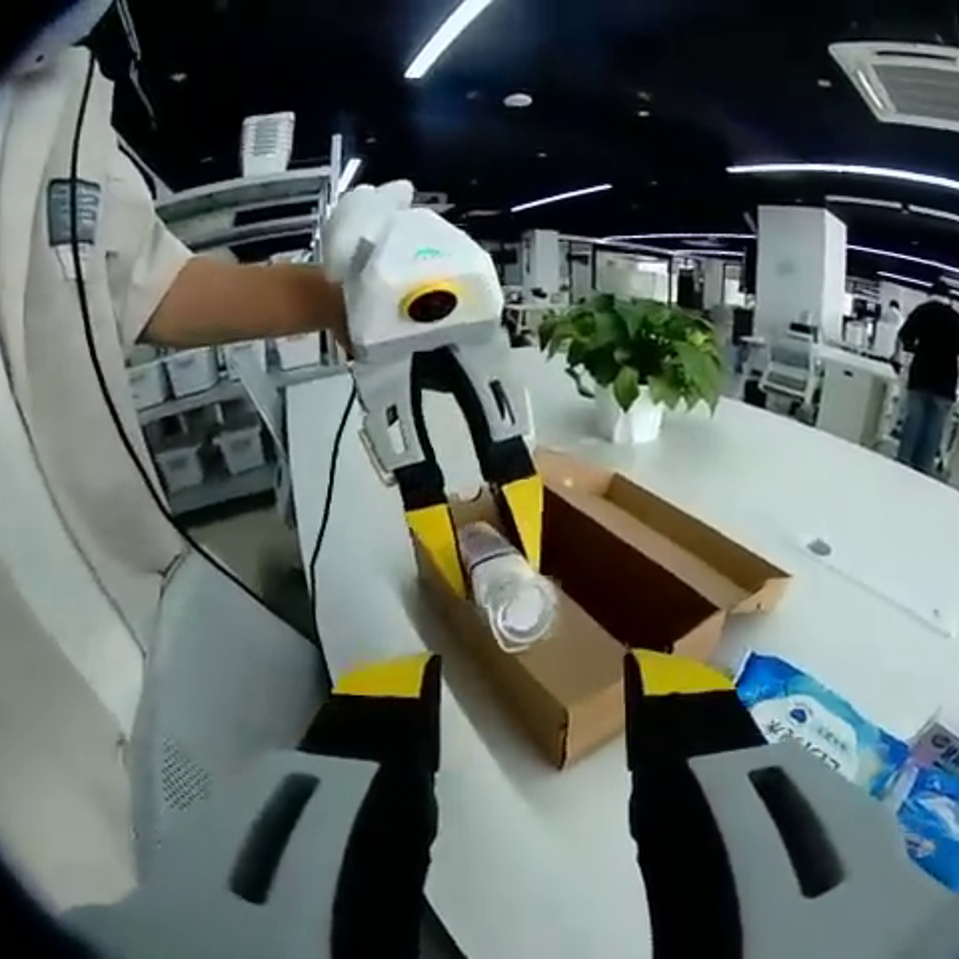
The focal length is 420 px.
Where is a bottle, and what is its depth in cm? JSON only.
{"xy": [514, 598], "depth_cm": 15.8}
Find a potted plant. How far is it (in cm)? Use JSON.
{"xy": [652, 358], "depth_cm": 72.4}
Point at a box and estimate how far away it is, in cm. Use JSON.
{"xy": [646, 578], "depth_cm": 35.6}
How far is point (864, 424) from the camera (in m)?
2.285
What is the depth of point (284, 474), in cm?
112.6
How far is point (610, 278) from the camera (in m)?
5.878
